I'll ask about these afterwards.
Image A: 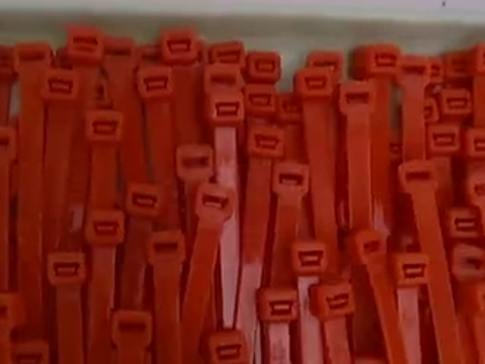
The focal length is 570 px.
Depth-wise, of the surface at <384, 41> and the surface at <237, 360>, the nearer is the surface at <237, 360>.
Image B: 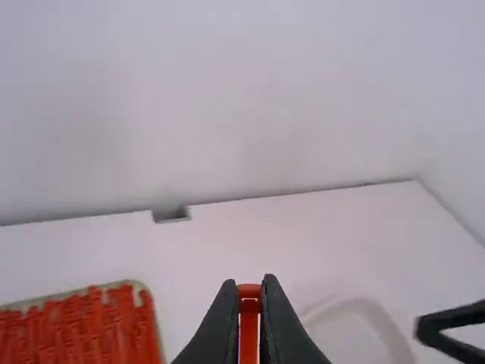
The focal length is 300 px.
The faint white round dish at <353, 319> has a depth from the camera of 493 mm.
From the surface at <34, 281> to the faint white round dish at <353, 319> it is 474 mm.
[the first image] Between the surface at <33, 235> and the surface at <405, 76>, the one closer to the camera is the surface at <33, 235>.
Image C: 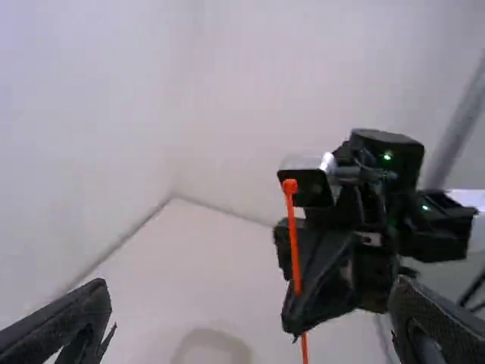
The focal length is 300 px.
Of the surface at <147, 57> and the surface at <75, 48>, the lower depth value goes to the surface at <75, 48>.
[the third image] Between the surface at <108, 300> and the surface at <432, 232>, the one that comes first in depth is the surface at <108, 300>.
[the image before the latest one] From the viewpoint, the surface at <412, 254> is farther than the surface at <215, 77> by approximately 271 mm.
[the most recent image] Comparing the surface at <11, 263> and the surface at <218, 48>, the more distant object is the surface at <218, 48>.
